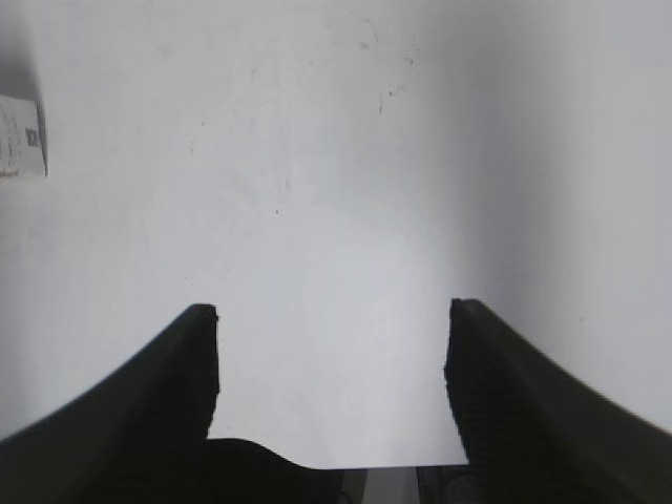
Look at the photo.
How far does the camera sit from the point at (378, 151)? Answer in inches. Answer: It's about 12.5in away.
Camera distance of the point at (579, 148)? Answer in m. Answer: Somewhere near 0.298m.
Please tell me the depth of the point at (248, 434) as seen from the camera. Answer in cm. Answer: Roughly 35.4cm from the viewpoint.
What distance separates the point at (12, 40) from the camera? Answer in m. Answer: The point at (12, 40) sits about 0.350m away.
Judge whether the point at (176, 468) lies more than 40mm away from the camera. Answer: Yes
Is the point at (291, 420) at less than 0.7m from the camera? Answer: Yes
